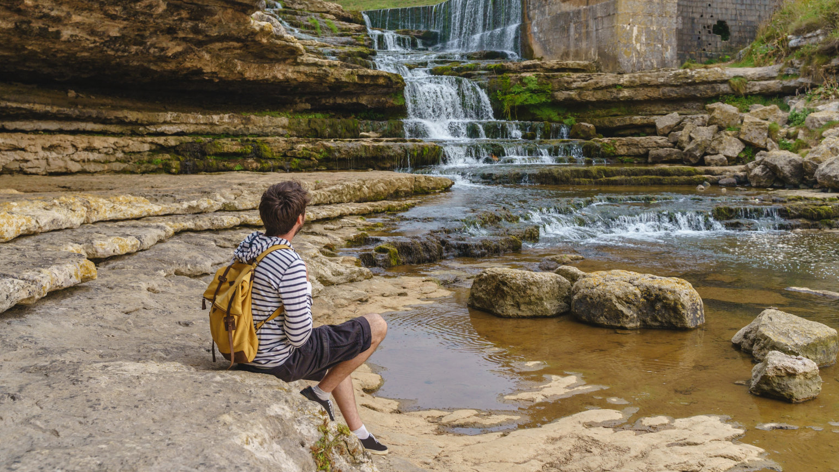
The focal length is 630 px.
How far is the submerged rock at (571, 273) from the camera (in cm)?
566.0
